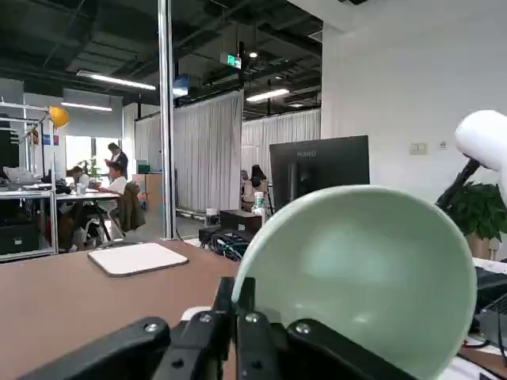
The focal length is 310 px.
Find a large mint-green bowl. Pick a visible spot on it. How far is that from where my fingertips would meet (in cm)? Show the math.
Where the fingertips would meet: at (238, 294), depth ≈ 15.6 cm
Large mint-green bowl: at (367, 260), depth ≈ 18.7 cm
Forward = object depth - fingertip depth = 18.7 - 15.6 = 3.1 cm
Right of the fingertips ≈ 7.7 cm
Down from the fingertips ≈ -1.0 cm
Straight-line distance = sqrt(forward^2 + right^2 + down^2) = sqrt(3.1^2 + 7.7^2 + (-1.0)^2) = 8.4 cm
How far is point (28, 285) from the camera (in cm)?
76.2
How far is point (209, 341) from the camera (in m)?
0.10
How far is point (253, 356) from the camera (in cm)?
8.1
